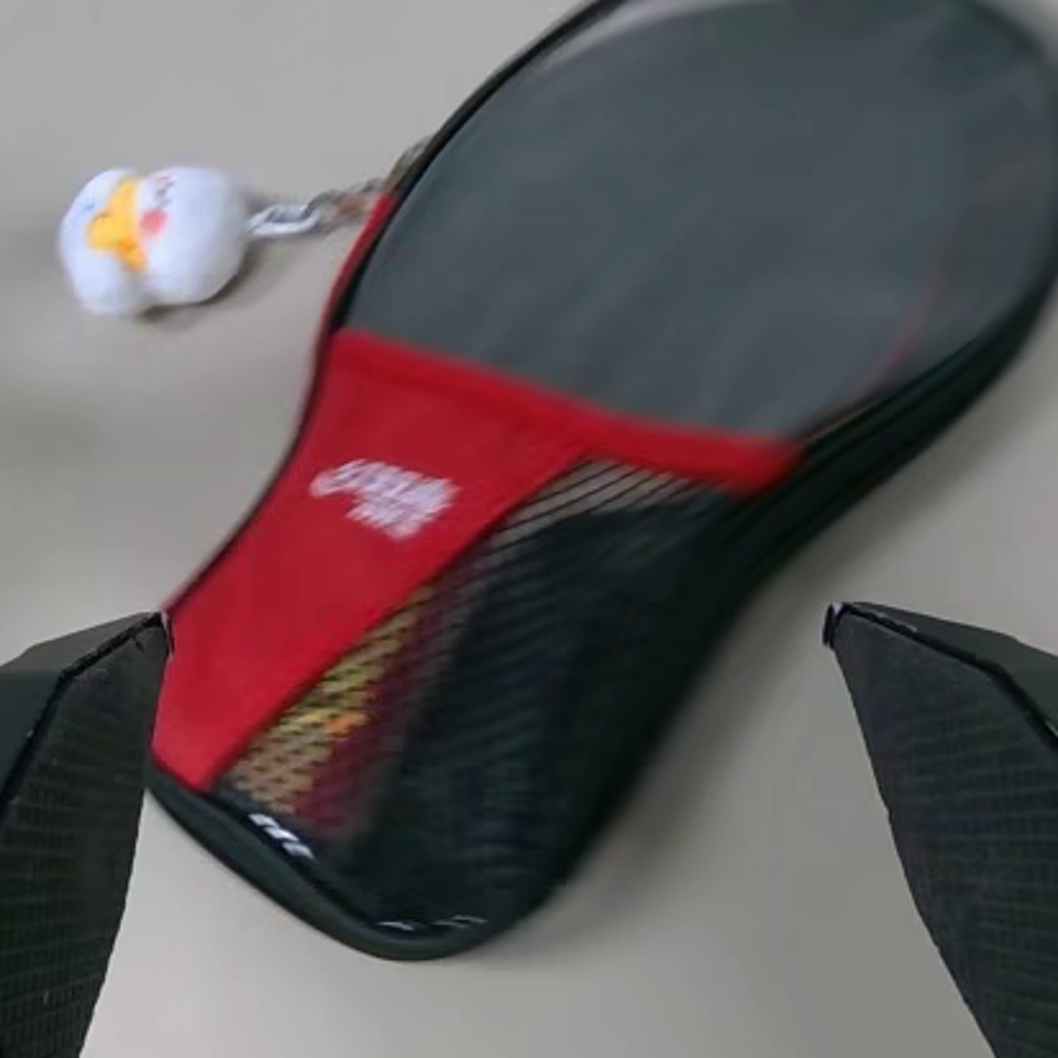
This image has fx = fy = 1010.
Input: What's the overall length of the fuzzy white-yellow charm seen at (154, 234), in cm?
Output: 6.2 centimeters.
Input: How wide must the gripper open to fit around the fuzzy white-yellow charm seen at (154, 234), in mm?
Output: 41 millimeters.
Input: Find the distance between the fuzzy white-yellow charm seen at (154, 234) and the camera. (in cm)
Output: 32.1 centimeters.
